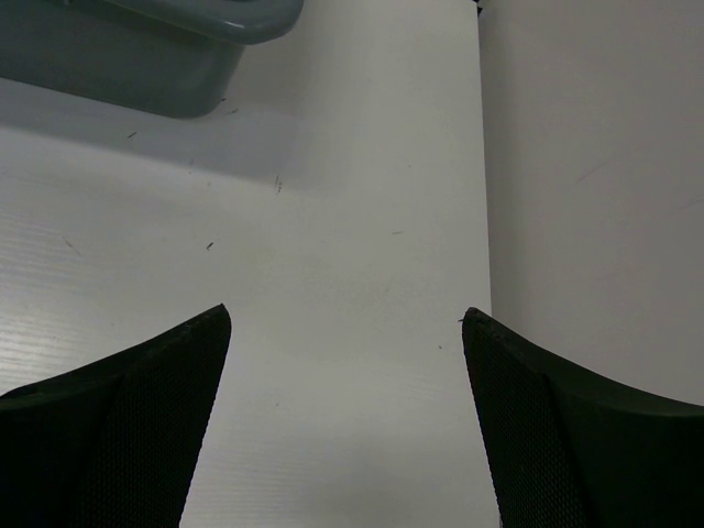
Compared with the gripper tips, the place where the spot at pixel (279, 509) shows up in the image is lower.
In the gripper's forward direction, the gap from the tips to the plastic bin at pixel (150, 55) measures 19.1 cm.
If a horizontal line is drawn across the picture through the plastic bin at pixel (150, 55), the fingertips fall below it.
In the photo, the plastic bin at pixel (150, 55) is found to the left of the gripper.
